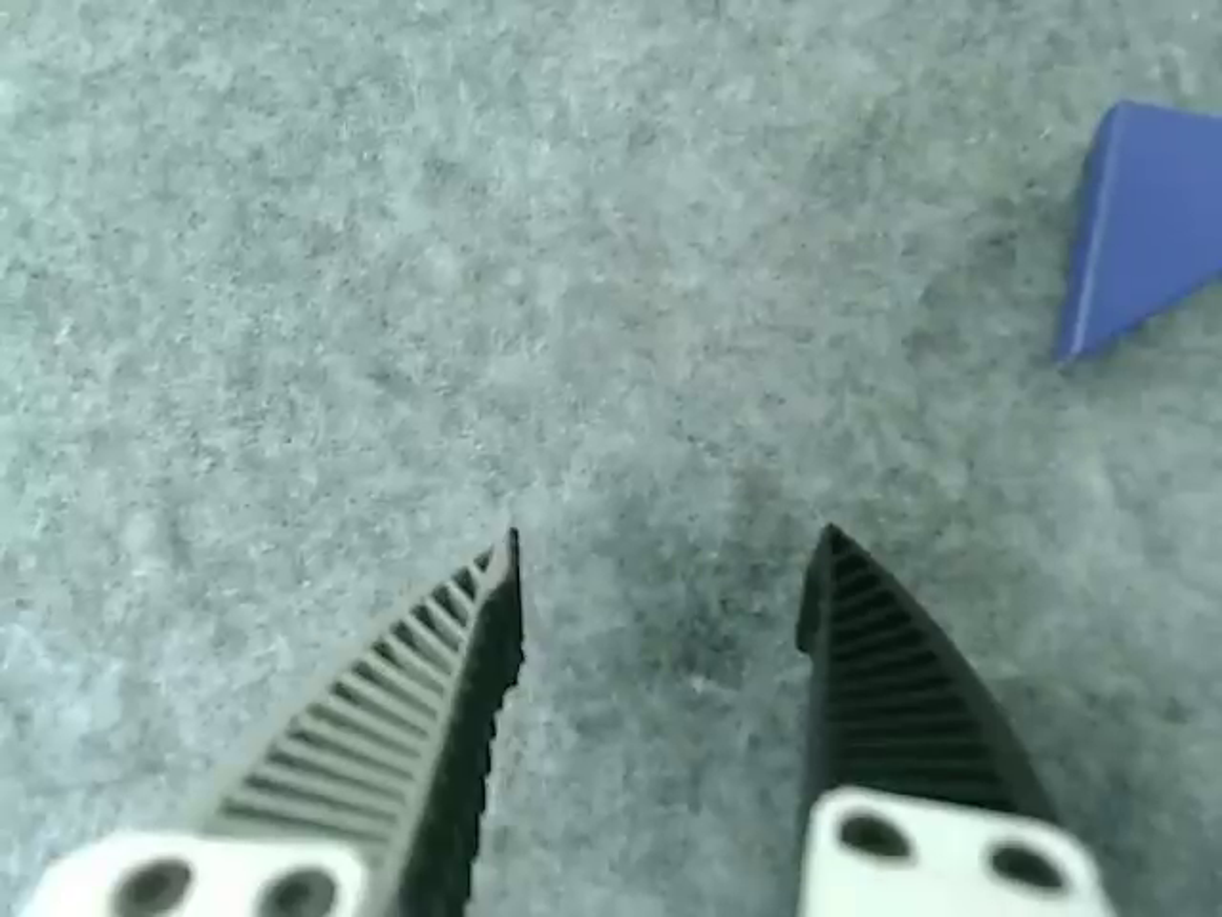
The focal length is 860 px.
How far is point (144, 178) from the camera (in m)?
0.180
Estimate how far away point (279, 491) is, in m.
0.165
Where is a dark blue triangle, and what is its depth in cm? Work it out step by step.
Pixel: (1137, 218)
Edges: (1135, 324), (1167, 107)
Size in the image = √((1167 - 1135)² + (324 - 107)²) = 219 px
Real size ≈ 4.0 cm
Distance = focal length × real size / size in the image = 860 × 4.0 / 219 = 15.7 cm
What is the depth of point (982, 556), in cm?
14.6
